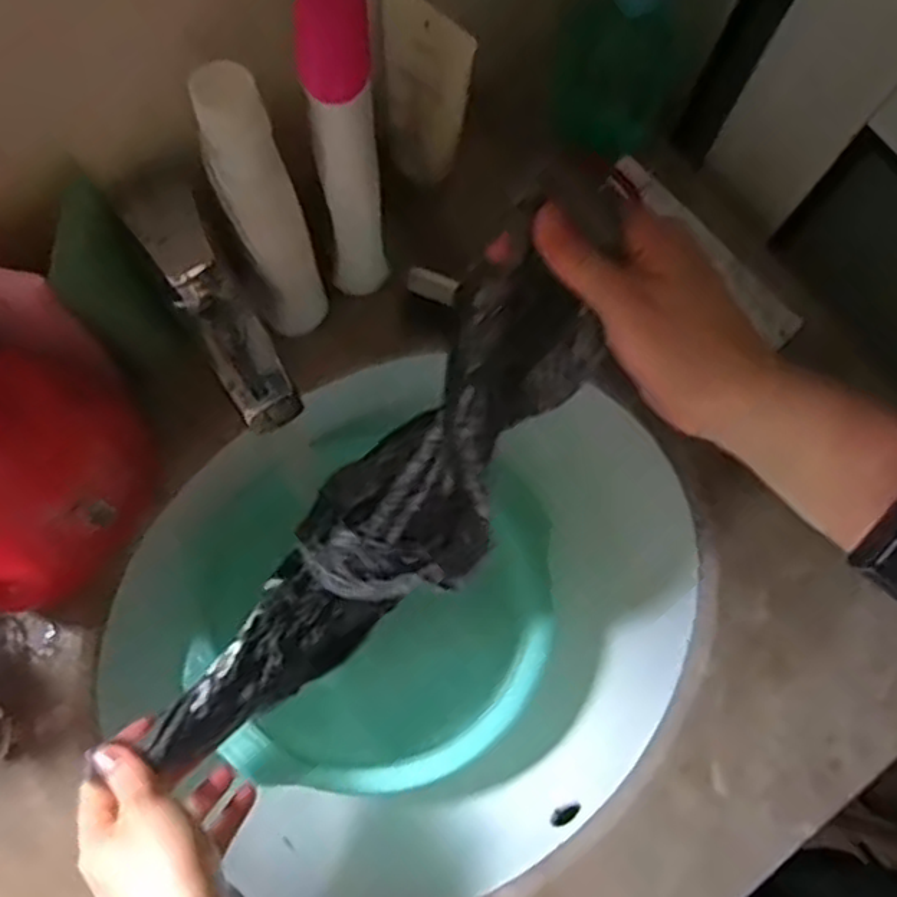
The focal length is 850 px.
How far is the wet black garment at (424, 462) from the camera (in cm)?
45.0
